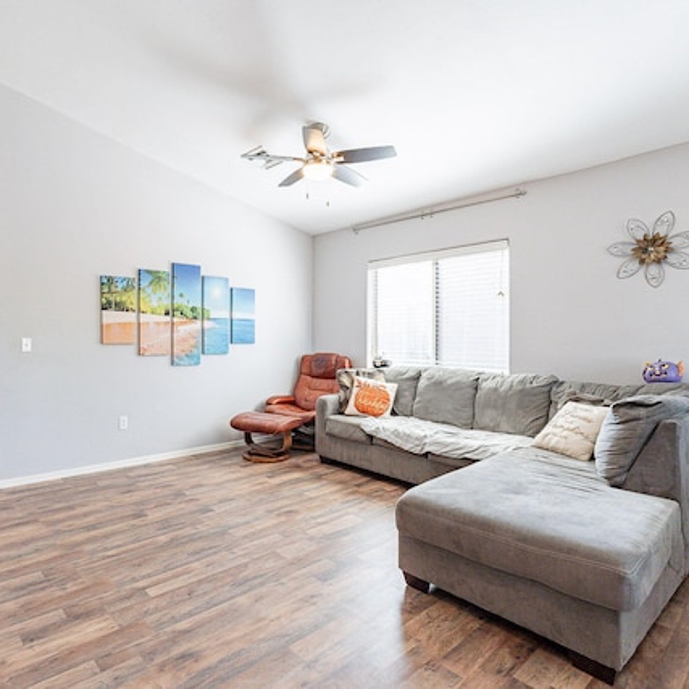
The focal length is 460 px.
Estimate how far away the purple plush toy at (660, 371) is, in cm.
310.1
